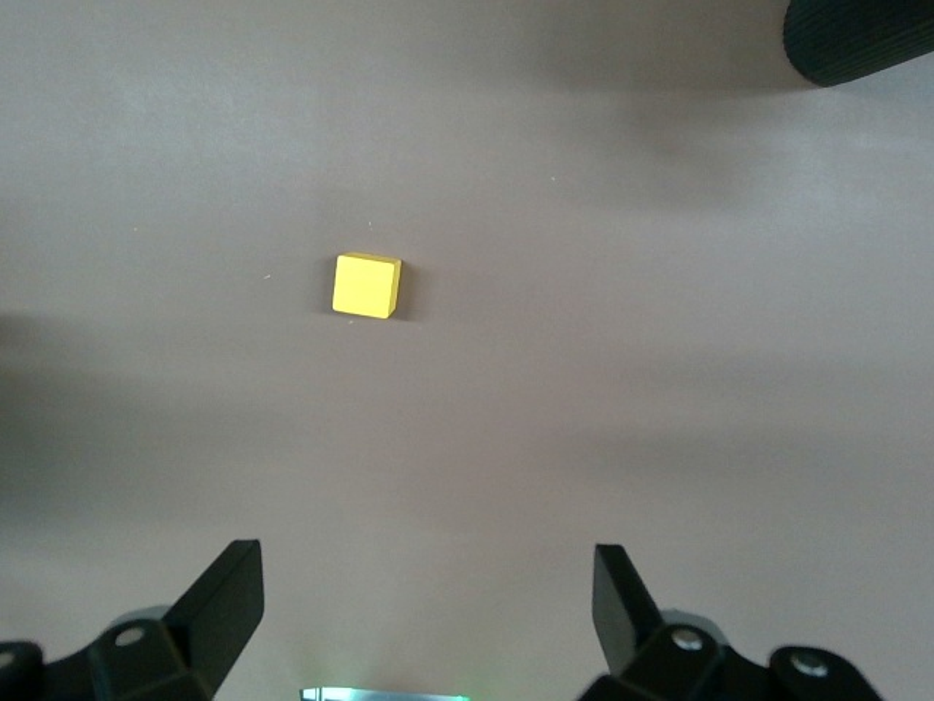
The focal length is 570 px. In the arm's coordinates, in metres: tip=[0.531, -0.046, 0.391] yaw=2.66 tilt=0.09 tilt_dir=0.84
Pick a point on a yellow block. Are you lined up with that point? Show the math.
Yellow block: pixel (368, 278)
Spot straight below the gripper: (464, 330)
Offset right in the image ≈ -0.082 m
Offset up in the image ≈ 0.055 m
Image right, in the arm's axes = (cos(yaw), sin(yaw)) = (cos(2.66), sin(2.66)) = (-0.886, 0.463)
Image up, in the arm's axes = (-sin(yaw), cos(yaw)) = (-0.463, -0.886)
Move = offset right · image right + offset up · image up = -0.082 · (-0.886, 0.463) + 0.055 · (-0.463, -0.886) = (0.047, -0.087) m
Target = tip + move = (0.531, -0.046) + (0.047, -0.087) = (0.578, -0.133) m
Distance to move = √(0.047² + (-0.087)²) = 0.099 m
Lined up (within 0.02 m)? 0.099 ≥ 0.02, so no
